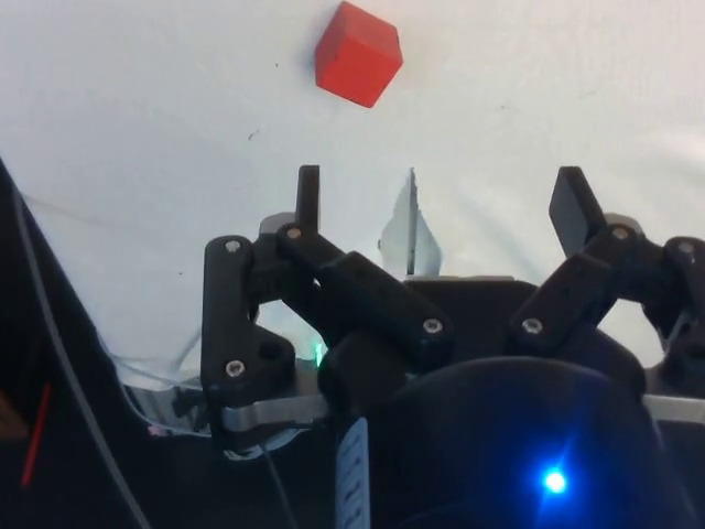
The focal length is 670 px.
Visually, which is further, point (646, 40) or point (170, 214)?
point (170, 214)

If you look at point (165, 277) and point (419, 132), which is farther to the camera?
point (165, 277)

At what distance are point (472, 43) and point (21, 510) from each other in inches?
43.93

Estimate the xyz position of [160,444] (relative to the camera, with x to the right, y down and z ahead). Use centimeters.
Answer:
(-32.1, 27.8, 111.4)

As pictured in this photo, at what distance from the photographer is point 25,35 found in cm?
52.3

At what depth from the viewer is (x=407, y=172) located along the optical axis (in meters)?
0.649

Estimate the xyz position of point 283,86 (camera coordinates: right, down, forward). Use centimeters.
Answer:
(-6.0, -16.1, 56.9)

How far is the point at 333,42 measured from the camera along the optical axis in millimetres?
503

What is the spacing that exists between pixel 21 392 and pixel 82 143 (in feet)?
2.928

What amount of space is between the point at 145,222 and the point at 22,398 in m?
0.817

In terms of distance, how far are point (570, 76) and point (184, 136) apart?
1.117 feet

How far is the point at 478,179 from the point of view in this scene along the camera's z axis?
0.660 meters

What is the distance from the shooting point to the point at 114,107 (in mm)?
577

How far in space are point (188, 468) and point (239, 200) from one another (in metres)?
0.605

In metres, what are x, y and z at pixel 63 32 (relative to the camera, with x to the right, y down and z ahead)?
(-0.225, -0.189, 0.523)

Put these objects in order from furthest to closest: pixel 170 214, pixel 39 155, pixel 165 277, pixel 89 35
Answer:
1. pixel 165 277
2. pixel 170 214
3. pixel 39 155
4. pixel 89 35

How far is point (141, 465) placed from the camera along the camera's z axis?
111.0 cm

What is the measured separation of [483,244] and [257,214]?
0.808 ft

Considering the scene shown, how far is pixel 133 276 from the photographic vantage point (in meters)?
0.746

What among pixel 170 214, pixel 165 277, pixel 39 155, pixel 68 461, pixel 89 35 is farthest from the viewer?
pixel 68 461

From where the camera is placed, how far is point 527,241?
0.732 metres

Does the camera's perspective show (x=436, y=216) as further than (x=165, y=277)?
No

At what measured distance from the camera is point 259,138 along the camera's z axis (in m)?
0.610
